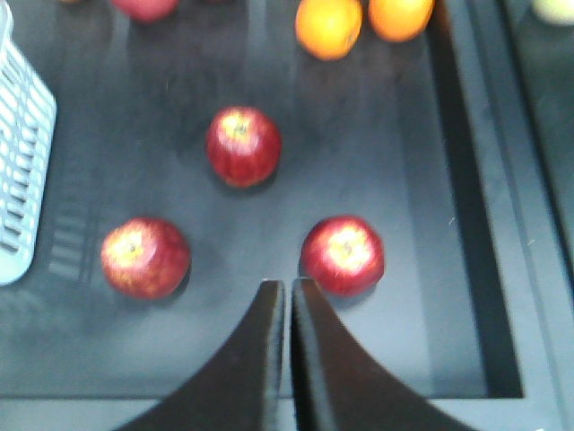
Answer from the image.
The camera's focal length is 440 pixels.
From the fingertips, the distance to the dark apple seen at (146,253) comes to 28 cm.
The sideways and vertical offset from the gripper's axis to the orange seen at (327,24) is 5 cm to the right and 7 cm up.
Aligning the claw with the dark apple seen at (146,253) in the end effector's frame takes 12 cm to the left and 10 cm down.
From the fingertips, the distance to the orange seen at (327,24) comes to 43 cm.
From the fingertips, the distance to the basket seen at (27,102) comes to 43 cm.
